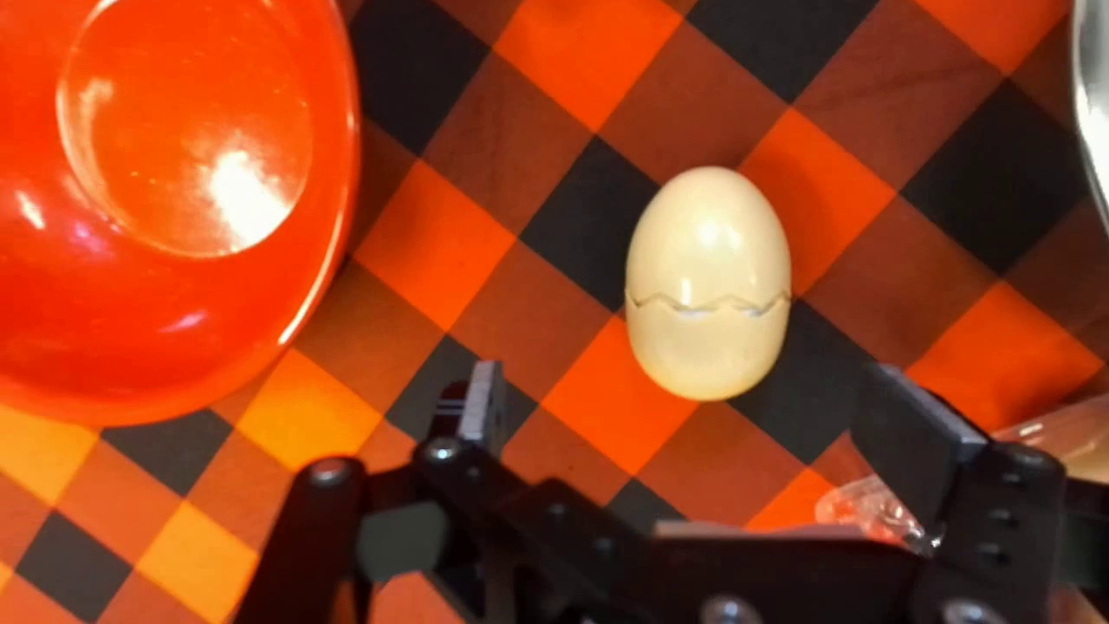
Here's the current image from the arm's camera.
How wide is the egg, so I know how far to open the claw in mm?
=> Approximately 43 millimeters.
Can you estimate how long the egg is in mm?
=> Approximately 63 millimeters.
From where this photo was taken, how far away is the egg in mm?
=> Approximately 163 millimeters.
